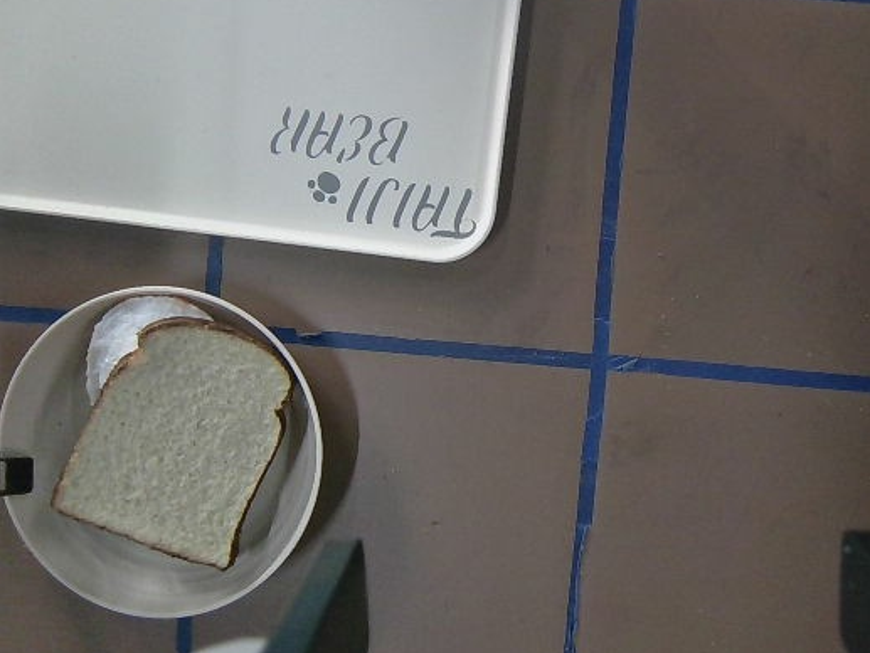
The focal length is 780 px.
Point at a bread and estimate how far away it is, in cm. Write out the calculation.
Location: (175, 446)
Edge pixels: (137, 541), (221, 326)
Span in the image = sqrt((221 - 137)^2 + (541 - 326)^2) = 231 px
Actual span ≈ 14.1 cm
Distance = focal length * actual span / span in the image = 780 * 14.1 / 231 = 47.6 cm
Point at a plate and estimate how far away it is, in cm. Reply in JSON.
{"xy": [127, 578], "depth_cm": 47.8}
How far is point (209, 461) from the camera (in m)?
0.47
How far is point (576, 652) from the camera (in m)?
0.48
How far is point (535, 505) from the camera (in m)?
0.48
